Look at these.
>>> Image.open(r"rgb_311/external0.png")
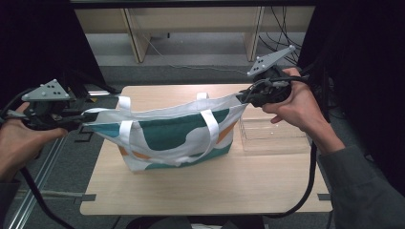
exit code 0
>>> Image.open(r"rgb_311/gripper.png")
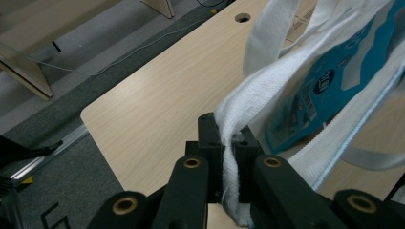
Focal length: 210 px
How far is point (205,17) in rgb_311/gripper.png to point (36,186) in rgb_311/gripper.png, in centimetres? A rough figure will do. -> 170 cm
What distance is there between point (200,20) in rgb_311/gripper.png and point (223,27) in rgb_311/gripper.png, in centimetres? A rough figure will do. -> 125 cm
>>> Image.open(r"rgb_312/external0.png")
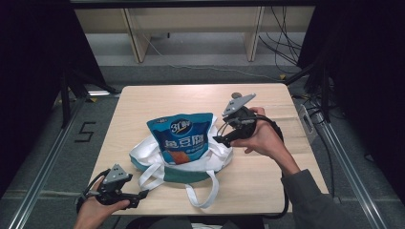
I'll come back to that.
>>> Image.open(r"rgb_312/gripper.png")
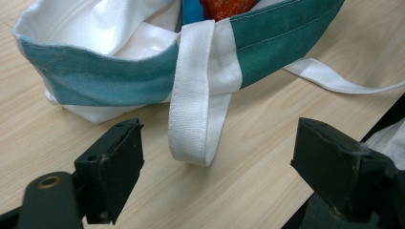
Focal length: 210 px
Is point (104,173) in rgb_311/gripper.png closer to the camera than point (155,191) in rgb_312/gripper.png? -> no
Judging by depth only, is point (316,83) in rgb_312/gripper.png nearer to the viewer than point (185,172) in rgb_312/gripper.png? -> no
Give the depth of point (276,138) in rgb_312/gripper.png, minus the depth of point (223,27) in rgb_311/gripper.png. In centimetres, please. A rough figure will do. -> -45 cm
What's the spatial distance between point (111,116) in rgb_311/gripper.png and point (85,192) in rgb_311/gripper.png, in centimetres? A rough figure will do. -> 87 cm
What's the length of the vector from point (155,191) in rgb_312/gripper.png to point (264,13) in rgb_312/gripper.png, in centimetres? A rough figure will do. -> 15 cm
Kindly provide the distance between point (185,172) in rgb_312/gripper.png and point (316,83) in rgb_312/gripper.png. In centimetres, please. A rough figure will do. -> 16 cm
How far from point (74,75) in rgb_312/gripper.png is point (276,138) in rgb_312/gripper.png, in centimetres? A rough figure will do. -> 16 cm
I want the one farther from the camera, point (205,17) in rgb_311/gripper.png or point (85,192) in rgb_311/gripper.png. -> point (205,17) in rgb_311/gripper.png
